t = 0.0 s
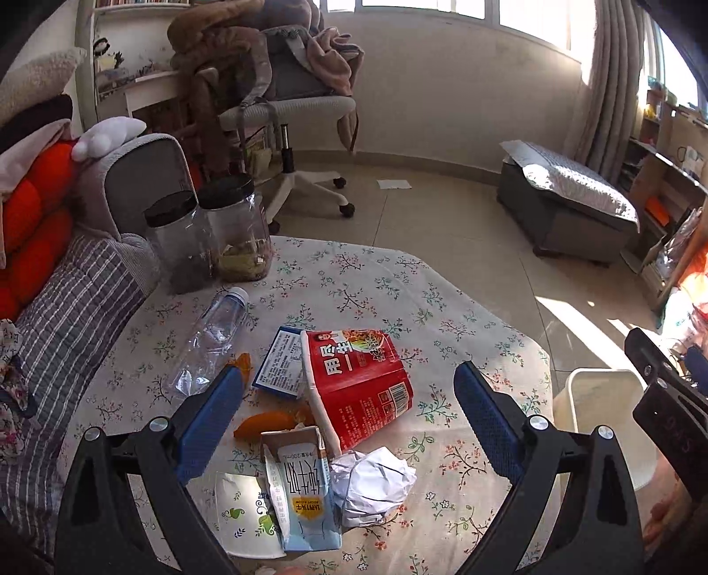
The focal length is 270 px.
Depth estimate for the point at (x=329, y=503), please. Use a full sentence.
The point at (x=329, y=503) appears at a camera distance of 17.3 cm.
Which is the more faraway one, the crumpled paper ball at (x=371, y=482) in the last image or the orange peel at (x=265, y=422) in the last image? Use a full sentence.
Ranking the crumpled paper ball at (x=371, y=482) in the last image and the orange peel at (x=265, y=422) in the last image by depth, the farther comes out as the orange peel.
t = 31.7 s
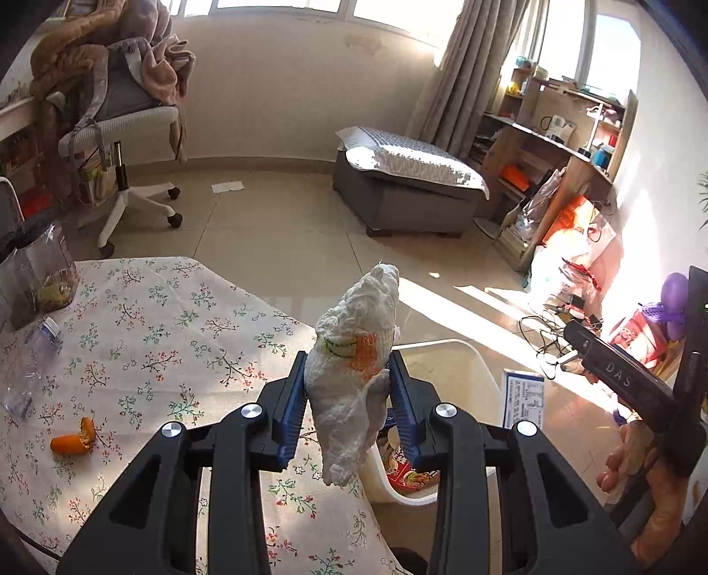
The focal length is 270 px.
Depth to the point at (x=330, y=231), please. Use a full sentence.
The estimated depth of the point at (x=330, y=231) from the camera is 111.0 cm.
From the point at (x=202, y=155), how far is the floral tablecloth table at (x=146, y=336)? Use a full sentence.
The 3D distance between the point at (x=202, y=155) and the floral tablecloth table at (x=146, y=336) comes to 158.0 cm.
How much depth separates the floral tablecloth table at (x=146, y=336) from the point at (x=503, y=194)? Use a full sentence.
Measured from the camera, the point at (x=503, y=194) sits behind the floral tablecloth table at (x=146, y=336) by 125.3 cm.
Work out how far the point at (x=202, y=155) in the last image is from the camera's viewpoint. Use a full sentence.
From the lens, the point at (x=202, y=155) in the last image is about 139.6 cm away.
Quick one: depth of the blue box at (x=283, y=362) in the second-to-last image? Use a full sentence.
The distance between the camera and the blue box at (x=283, y=362) in the second-to-last image comes out to 31.1 cm.
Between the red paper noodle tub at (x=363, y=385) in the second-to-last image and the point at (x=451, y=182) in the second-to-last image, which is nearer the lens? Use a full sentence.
Of the point at (x=451, y=182) in the second-to-last image and the red paper noodle tub at (x=363, y=385) in the second-to-last image, the camera is closer to the red paper noodle tub at (x=363, y=385) in the second-to-last image.
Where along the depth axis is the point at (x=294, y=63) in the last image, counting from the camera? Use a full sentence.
The distance from the camera to the point at (x=294, y=63) in the last image is 112.6 cm.
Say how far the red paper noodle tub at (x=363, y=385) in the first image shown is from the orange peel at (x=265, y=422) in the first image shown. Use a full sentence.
The orange peel at (x=265, y=422) in the first image shown lies at a distance from the red paper noodle tub at (x=363, y=385) in the first image shown of about 11.5 cm.
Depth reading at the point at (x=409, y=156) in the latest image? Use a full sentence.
In camera coordinates, the point at (x=409, y=156) in the latest image has a depth of 94.7 cm.
